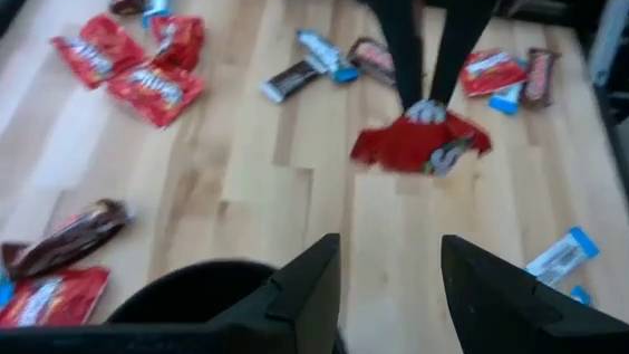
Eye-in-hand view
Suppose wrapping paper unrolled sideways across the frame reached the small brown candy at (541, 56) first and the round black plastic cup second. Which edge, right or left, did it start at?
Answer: Right.
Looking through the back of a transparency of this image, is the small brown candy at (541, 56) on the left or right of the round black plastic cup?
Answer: Left.
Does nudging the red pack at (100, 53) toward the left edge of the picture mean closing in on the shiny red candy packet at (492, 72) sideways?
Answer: No.
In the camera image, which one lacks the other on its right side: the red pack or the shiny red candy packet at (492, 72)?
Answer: The shiny red candy packet.
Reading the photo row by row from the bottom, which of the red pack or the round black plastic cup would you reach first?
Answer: The round black plastic cup.
